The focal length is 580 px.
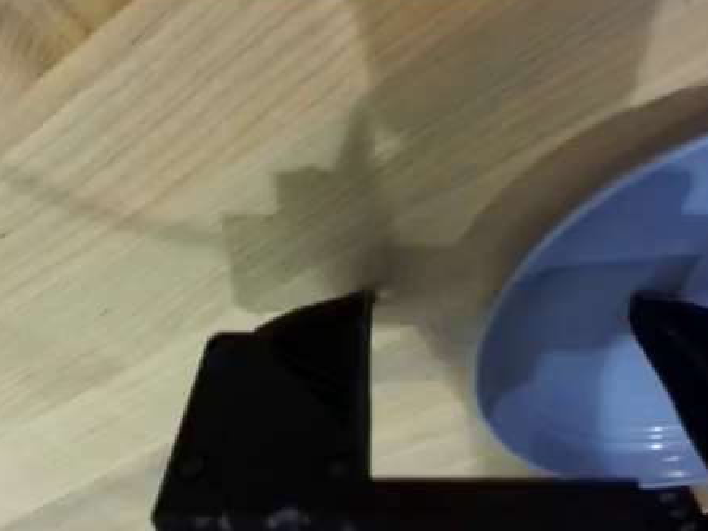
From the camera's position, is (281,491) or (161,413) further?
(161,413)

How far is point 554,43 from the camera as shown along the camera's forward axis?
153 mm

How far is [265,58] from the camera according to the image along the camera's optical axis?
6.04 inches

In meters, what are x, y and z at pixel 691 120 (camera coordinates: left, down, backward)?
(-0.098, -0.042, -0.167)

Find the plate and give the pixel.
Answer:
(678, 287)

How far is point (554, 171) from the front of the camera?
0.17 m

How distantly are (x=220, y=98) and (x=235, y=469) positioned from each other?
0.10m

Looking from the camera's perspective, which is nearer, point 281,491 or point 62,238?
point 281,491

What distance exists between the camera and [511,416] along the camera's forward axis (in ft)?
0.75

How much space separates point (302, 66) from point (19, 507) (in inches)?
9.91

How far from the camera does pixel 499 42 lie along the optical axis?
152mm

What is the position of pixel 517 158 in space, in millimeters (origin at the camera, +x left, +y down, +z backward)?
(-49, -32, -172)

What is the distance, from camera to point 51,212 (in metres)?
0.18

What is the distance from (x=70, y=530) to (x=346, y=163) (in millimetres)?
243

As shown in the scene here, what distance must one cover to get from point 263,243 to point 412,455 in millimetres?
131

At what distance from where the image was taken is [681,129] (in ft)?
0.55

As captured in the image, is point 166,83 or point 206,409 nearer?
point 206,409

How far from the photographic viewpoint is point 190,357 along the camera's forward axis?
0.22 meters
